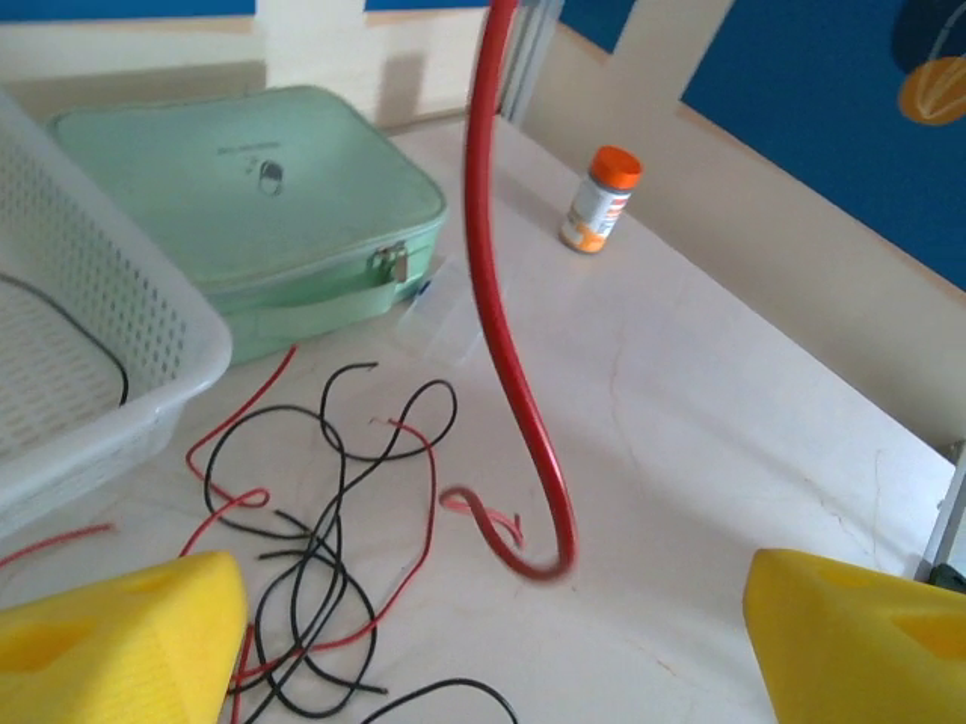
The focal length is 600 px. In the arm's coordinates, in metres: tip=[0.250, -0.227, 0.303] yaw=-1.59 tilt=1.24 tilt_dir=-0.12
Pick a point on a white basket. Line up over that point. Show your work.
White basket: pixel (68, 242)
Spot straight below the gripper: below the image
Offset right in the image ~ -0.237 m
Offset up in the image ~ 0.297 m
Image right, in the arm's axes = (cos(yaw), sin(yaw)) = (cos(-1.59), sin(-1.59)) = (-0.019, -1.000)
Image up, in the arm's axes = (-sin(yaw), cos(yaw)) = (1.000, -0.019)
Move = offset right * image right + offset up * image up = -0.237 * (-0.019, -1.000) + 0.297 * (1.000, -0.019) = (0.302, 0.231) m
Goal = tip + move = (0.250, -0.227) + (0.302, 0.231) = (0.552, 0.004) m
Length of the move = sqrt(0.302**2 + 0.231**2) = 0.380 m
Lined up before moving (within 0.02 m)? 0.380 >= 0.02, so no
